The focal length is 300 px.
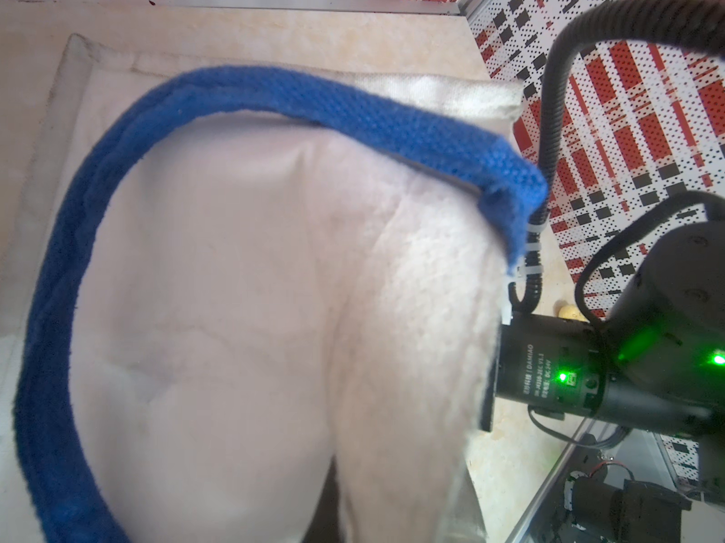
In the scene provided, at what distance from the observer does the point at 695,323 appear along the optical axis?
11.5cm

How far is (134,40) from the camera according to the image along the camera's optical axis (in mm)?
300

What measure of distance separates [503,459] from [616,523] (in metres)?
0.144

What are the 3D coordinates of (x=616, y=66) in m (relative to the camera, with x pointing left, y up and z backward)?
(-0.407, 0.308, -0.489)

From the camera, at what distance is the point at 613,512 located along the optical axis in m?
0.407

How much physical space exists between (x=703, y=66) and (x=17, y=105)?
794 millimetres

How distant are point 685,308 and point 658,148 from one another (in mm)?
544

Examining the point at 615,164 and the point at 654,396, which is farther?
the point at 615,164

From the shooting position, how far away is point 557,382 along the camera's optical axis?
18.2 cm

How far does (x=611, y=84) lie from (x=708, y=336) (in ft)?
1.879

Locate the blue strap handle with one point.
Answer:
(62,282)

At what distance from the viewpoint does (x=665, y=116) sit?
18.51 inches

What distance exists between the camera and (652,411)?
0.161m

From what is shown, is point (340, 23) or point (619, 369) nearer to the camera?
point (619, 369)

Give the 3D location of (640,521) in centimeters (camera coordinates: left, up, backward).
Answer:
(-33.3, -28.1, -37.3)

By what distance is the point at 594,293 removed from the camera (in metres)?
0.644

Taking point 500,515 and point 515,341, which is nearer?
point 515,341

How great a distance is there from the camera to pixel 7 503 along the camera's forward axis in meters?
0.204
